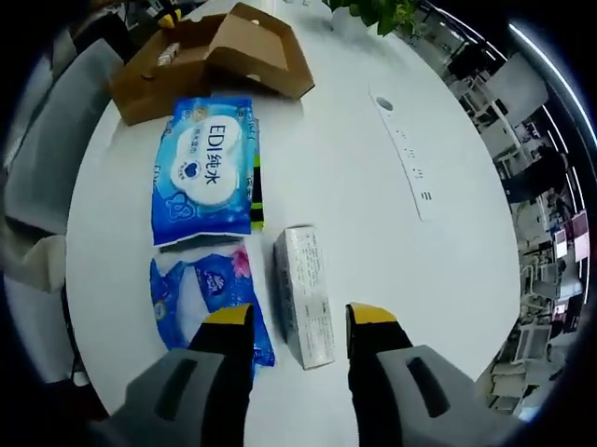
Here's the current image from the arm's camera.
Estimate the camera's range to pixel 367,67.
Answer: 38.2 centimeters
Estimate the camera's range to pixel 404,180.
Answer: 27.7 centimeters
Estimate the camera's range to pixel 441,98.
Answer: 46.6 centimeters
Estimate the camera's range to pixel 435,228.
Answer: 26.6 centimeters
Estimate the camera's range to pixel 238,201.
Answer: 17.6 centimeters
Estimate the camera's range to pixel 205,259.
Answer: 14.2 centimeters
